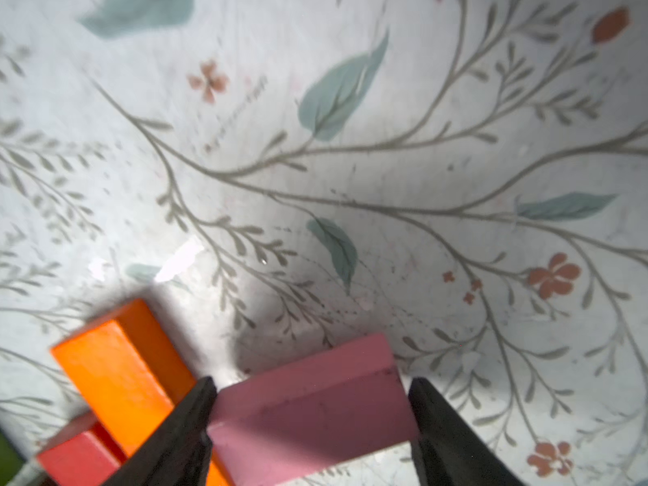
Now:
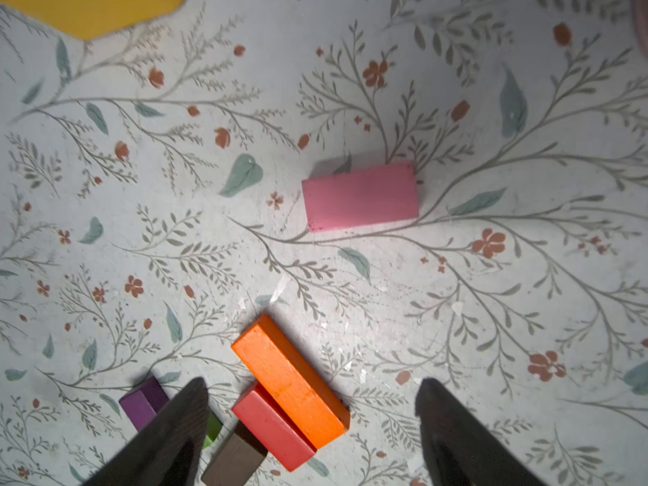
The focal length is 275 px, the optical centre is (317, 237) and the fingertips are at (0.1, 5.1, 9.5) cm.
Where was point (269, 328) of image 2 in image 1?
[140, 328]
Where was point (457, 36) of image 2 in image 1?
out of view
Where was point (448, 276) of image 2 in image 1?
[475, 311]
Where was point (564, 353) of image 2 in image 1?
[580, 448]
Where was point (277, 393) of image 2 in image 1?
[131, 446]
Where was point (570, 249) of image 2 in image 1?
out of view
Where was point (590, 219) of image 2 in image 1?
out of view
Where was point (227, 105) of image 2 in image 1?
out of view
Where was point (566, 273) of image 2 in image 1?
[633, 346]
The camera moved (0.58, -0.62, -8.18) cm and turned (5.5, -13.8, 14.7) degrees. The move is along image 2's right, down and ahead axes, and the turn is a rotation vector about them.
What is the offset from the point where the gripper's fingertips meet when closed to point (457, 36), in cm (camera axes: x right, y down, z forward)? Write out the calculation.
Same point in image 1: out of view, so can't triangulate
Depth by eye ≈ 13.7 cm
Right of the camera ≈ 7.0 cm
Down from the camera ≈ -9.4 cm
Offset = (right, down, depth) - fingertips = (7.0, -9.4, 13.7) - (0.1, 5.1, 9.5) = (6.9, -14.5, 4.2) cm
Is that point where the fingertips would close? no
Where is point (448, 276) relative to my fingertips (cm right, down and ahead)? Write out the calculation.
Same point in image 1: (475, 311)
Lens distortion: small
With the camera's turn undone = (475, 311) rotated by (-5.5, 13.8, -14.7) degrees = (608, 296)
Parallax in x = 608 - 448 = 160 px
Pixels from centre = 608 - 317 = 291 px
Depth = (focal length · move right - pixels from centre · move ahead) / parallax = (275 · 0.58 - 291 · (-8.18)) / 160 = (159.5 - (-2380.38)) / 160 = 2539.88 / 160 = 15.9 cm
Right of the camera ≈ 7.6 cm
Down from the camera ≈ 2.1 cm
Offset = (right, down, depth) - fingertips = (7.6, 2.1, 15.9) - (0.1, 5.1, 9.5) = (7.5, -3.0, 6.4) cm
Is that point where the fingertips would close? no
